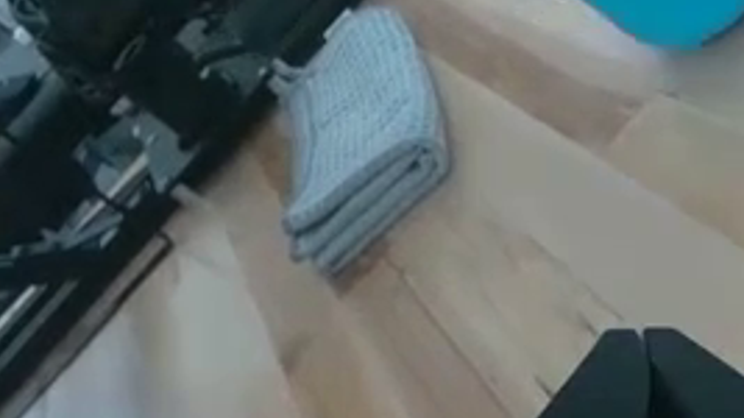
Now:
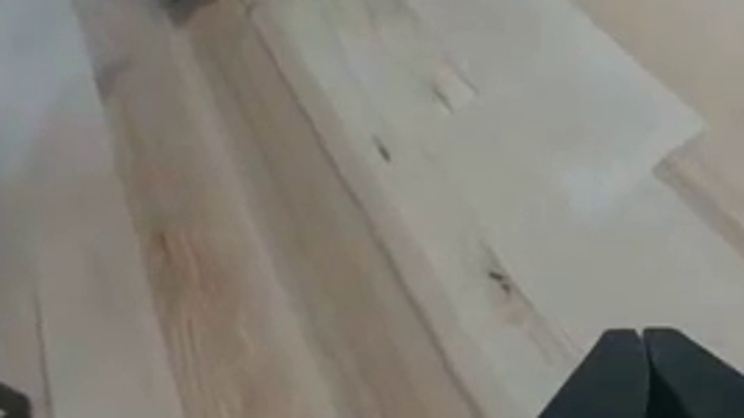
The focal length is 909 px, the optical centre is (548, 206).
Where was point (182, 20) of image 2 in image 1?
[344, 292]
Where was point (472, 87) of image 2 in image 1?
[616, 313]
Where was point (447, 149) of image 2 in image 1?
hidden
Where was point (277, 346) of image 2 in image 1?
out of view
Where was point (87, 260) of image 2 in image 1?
out of view
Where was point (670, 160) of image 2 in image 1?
out of view
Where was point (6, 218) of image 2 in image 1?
out of view
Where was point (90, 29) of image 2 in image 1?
[267, 314]
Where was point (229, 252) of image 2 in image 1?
out of view
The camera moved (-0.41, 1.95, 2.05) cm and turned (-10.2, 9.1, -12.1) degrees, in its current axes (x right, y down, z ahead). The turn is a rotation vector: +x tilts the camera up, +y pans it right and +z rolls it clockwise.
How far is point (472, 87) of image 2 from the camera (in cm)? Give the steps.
In image 1: (616, 313)
Lens distortion: small
With the camera's turn undone = (616, 313) rotated by (10.2, -9.1, 12.1) degrees = (465, 148)
Shift in y = 148 - 87 = 61 px
Pixels from centre = 148 - 206 = -58 px
Depth = (focal length × move down - pixels from centre × move ahead) / shift = (909 × 1.95 - (-58) × 2.05) / 61 = (1772.55 - (-118.9)) / 61 = 1891.45 / 61 = 31.0 cm
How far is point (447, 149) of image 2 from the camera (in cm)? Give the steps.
In image 1: hidden, so can't triangulate
Estimated depth ≈ 29.5 cm
